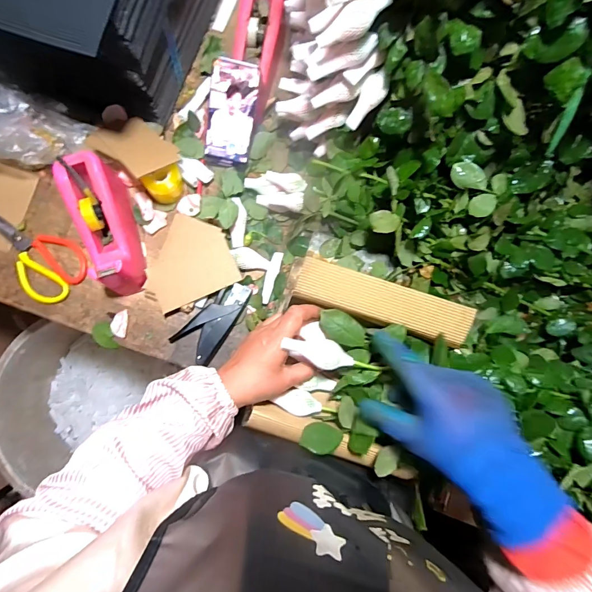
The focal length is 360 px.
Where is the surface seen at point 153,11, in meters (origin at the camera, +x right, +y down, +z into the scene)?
(-0.184, -0.365, 0.447)

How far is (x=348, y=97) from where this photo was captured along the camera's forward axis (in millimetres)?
500

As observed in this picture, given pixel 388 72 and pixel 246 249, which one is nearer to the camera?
pixel 388 72

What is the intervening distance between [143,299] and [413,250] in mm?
443

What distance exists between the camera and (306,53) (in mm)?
494

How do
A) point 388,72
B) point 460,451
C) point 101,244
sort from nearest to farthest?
point 460,451, point 388,72, point 101,244

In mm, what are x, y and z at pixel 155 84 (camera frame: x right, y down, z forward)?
(-213, -320, 530)

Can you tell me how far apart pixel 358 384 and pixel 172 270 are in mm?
332

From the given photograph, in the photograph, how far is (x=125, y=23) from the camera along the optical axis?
41.7 centimetres

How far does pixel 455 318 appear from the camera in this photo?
1.481ft

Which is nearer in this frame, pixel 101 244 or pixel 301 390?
pixel 301 390

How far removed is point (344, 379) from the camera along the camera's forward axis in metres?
0.450

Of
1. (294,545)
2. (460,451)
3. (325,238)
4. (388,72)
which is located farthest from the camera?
(325,238)

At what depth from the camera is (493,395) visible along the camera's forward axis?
36.3 centimetres

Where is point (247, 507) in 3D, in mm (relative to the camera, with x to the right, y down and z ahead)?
(-36, 156, 268)

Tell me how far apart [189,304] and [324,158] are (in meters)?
0.324

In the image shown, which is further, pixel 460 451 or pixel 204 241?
pixel 204 241

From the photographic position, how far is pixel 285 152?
0.630 m

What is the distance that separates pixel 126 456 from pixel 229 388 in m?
0.122

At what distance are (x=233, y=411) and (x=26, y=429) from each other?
0.992 meters

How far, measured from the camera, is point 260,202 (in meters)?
0.604

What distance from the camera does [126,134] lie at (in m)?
0.555

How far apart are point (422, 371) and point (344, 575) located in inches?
7.47
